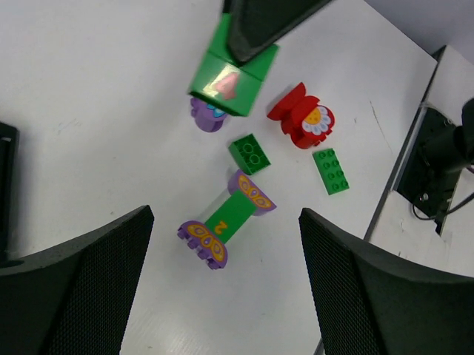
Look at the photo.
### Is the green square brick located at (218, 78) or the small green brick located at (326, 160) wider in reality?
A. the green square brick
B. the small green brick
B. the small green brick

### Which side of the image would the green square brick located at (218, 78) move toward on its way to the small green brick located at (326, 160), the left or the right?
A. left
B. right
B. right

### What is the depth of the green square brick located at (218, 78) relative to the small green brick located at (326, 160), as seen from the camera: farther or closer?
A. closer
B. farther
A. closer

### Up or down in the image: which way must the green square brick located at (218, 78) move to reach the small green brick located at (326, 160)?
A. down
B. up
A. down

